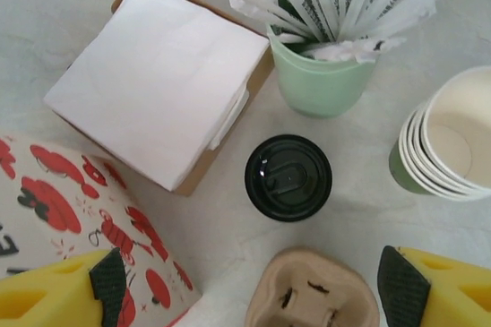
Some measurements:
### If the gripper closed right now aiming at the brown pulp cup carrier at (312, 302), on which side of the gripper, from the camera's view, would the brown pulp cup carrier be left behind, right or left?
right

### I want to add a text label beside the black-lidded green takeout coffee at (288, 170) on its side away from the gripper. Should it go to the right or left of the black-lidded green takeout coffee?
right

